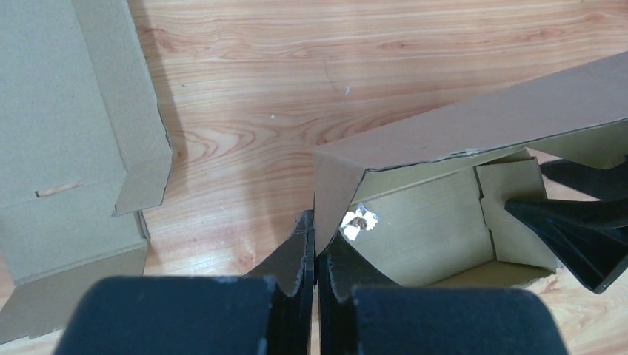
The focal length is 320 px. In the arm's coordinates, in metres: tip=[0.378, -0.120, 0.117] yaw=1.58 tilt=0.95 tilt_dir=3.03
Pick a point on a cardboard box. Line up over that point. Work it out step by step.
Cardboard box: pixel (86, 146)
Going straight down, the gripper lands at: (293, 208)
Error right in the image ≈ -0.148 m
Error up in the image ≈ 0.043 m
Image right, in the arm's axes = (cos(yaw), sin(yaw)) = (cos(1.58), sin(1.58)) = (-0.009, 1.000)
Image up, in the arm's axes = (-sin(yaw), cos(yaw)) = (-1.000, -0.009)
Move = error right * image right + error up * image up = -0.148 * (-0.009, 1.000) + 0.043 * (-1.000, -0.009) = (-0.042, -0.148) m
Target = tip + move = (0.378, -0.120) + (-0.042, -0.148) = (0.336, -0.268) m
Distance to move = sqrt((-0.042)^2 + (-0.148)^2) = 0.154 m
Already lined up (within 0.02 m)? 0.154 >= 0.02, so no
